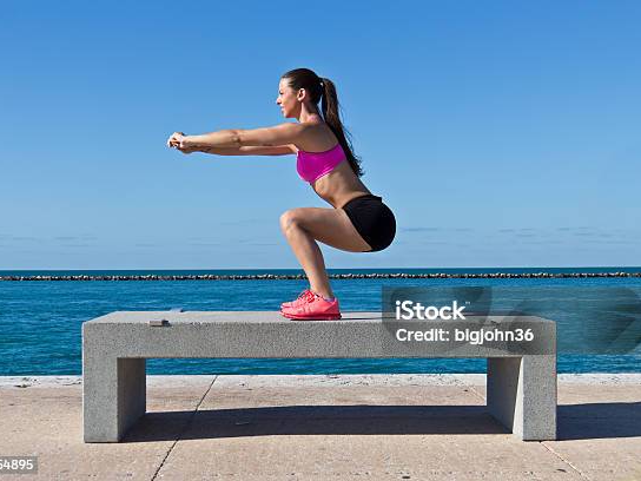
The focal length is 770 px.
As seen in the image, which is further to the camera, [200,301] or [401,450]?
[200,301]

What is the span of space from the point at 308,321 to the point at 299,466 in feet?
3.25

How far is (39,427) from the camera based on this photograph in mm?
5351

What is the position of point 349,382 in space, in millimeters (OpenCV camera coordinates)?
(280, 1377, 7501)

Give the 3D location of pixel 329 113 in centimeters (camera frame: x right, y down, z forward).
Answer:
(6, -89, 545)

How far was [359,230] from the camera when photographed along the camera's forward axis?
5247 mm

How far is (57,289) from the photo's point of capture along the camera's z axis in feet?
246

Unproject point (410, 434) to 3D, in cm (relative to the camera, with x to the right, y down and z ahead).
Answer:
(60, 129, 515)

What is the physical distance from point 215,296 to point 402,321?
5330cm

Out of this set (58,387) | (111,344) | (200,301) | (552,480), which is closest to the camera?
(552,480)

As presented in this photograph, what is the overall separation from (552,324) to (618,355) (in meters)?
18.8

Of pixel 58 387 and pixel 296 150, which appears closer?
pixel 296 150

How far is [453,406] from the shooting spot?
20.5 ft

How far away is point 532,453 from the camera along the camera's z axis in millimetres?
4627

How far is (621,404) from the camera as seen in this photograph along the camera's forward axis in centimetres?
628

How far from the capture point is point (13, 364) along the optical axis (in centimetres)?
1847

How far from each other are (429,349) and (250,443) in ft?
4.20

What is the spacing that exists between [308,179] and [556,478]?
8.30 ft

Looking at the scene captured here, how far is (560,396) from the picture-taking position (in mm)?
6689

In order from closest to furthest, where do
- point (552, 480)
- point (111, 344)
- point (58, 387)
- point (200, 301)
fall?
point (552, 480)
point (111, 344)
point (58, 387)
point (200, 301)

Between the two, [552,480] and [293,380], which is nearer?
[552,480]

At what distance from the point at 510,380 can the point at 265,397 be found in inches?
90.3

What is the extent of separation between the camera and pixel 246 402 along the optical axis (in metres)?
6.41
